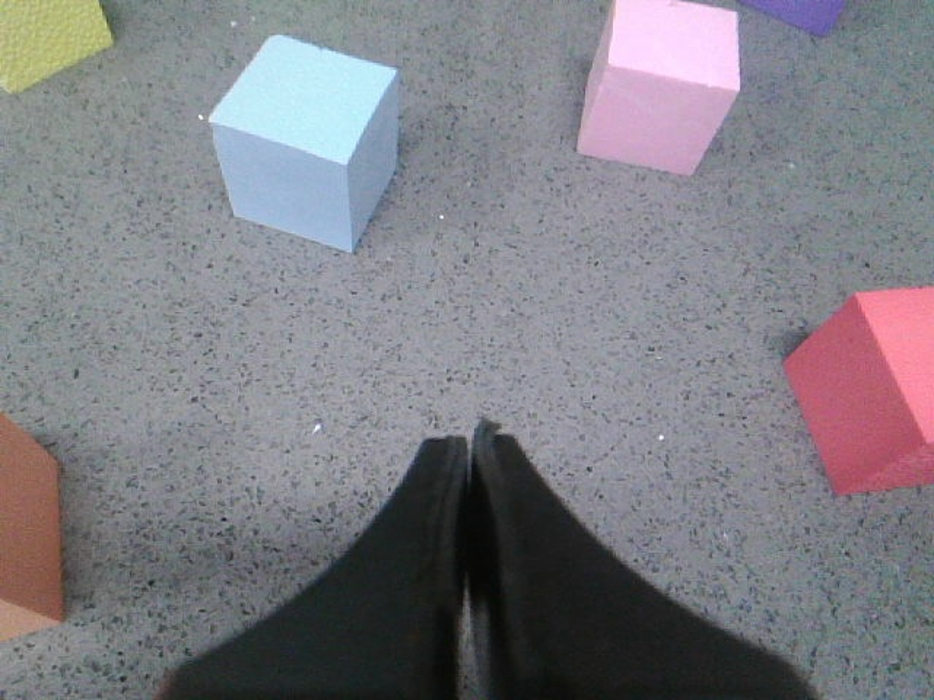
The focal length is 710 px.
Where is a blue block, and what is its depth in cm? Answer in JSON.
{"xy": [307, 123], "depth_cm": 29.2}
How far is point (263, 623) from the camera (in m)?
0.07
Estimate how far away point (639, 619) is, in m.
0.07
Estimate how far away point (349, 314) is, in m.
0.32
